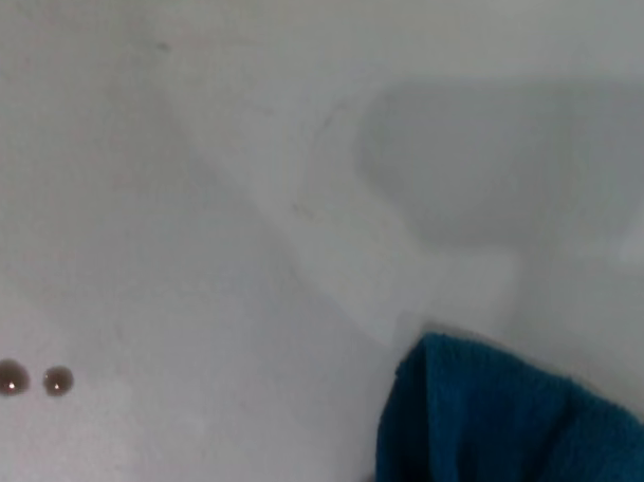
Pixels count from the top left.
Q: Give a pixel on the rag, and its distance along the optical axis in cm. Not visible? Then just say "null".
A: column 516, row 434, 19.2 cm
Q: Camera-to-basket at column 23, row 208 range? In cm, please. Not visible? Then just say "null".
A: null
